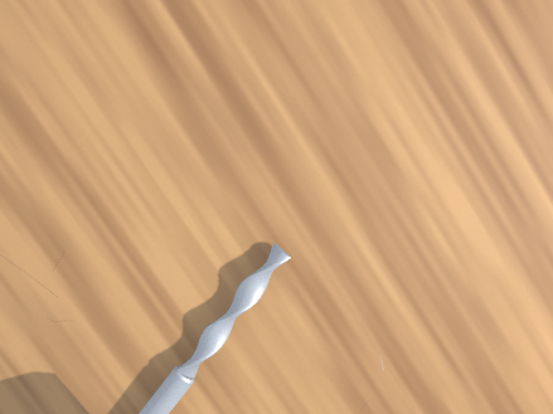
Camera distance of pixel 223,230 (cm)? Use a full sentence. From the lens, pixel 223,230 is about 15.5 cm away.
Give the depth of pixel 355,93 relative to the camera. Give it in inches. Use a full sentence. Pixel 355,93 appears at a camera distance of 6.0 in.
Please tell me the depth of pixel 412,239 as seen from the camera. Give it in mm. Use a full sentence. The distance between the lens and pixel 412,239 is 158 mm.
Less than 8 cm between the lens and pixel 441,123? No
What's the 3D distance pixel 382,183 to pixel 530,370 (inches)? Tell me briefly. Straight-line distance, pixel 382,183 to pixel 530,370: 3.0 in.
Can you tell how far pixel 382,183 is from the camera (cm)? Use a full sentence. Pixel 382,183 lies at roughly 15.6 cm from the camera.
